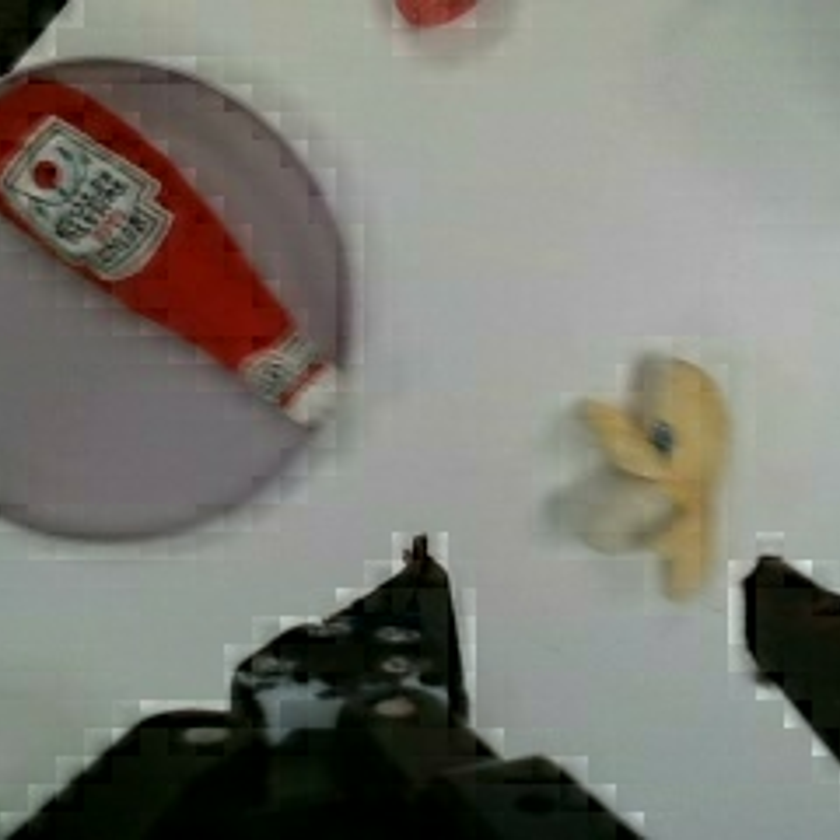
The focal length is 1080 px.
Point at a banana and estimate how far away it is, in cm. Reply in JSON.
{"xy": [652, 463], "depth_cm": 58.7}
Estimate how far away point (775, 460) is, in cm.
59.1
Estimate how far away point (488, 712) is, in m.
0.581
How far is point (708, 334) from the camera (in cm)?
59.1
